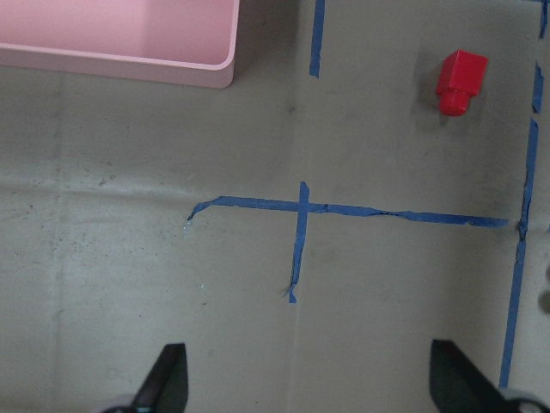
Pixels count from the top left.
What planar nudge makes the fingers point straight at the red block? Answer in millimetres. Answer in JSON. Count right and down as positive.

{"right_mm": 164, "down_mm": -155}

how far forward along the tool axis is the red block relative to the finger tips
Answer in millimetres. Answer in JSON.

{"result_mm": 241}

